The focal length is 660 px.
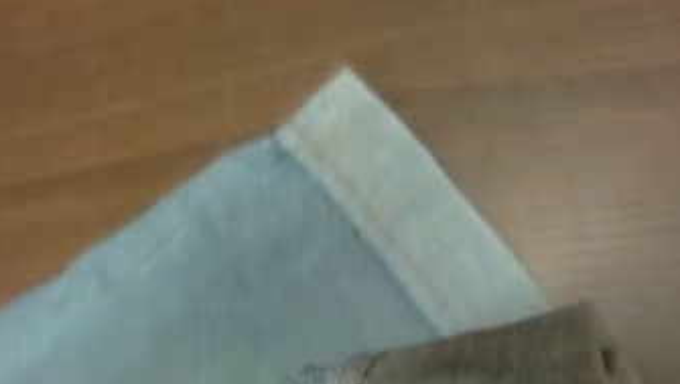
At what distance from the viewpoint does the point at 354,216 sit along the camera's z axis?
240 mm

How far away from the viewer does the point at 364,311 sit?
0.226 metres

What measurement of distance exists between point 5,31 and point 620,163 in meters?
0.284

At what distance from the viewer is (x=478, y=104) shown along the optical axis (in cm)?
23.8

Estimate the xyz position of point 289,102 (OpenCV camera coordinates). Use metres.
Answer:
(-0.020, -0.035, 0.262)

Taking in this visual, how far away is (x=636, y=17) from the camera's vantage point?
9.04 inches

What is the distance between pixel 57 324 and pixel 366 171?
0.140m

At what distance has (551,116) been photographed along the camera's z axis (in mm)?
230

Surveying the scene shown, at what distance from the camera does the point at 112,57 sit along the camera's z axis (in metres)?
0.295

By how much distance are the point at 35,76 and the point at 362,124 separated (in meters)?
0.165

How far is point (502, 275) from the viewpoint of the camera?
0.220 meters

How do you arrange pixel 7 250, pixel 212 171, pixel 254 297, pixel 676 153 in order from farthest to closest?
pixel 7 250
pixel 212 171
pixel 254 297
pixel 676 153

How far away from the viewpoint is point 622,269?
0.210m

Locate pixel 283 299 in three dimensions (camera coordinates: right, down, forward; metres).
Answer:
(-0.020, 0.038, 0.233)

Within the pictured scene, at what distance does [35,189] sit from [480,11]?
0.666ft

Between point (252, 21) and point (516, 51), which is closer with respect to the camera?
point (516, 51)

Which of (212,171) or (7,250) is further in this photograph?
(7,250)

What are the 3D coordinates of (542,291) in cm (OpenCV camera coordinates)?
(6.6, 3.3, 21.5)

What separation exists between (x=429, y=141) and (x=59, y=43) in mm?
184

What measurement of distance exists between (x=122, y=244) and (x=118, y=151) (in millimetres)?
42

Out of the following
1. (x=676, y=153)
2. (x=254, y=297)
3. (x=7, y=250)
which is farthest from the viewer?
(x=7, y=250)

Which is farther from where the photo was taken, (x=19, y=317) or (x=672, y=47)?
(x=19, y=317)

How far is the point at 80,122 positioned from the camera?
29.1cm
